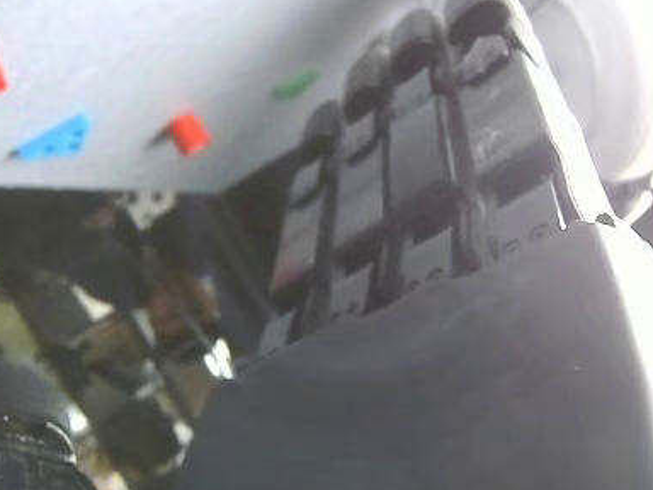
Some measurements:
Is the separation between the spot at (72, 92) and the camera under 80 centimetres?
=> yep
How far is the spot at (21, 26) away from the spot at (72, 92) in cm?
=> around 9.0 centimetres
Let me check the distance from the spot at (11, 56) to the spot at (19, 128). (Unit: cm)
=> around 8.6 centimetres
Estimate how far from the lens the spot at (11, 56) is. (Unit: cm)
=> around 27.8 centimetres
Which is the closer of the two, the spot at (19, 128) or the spot at (21, 26)?
=> the spot at (21, 26)
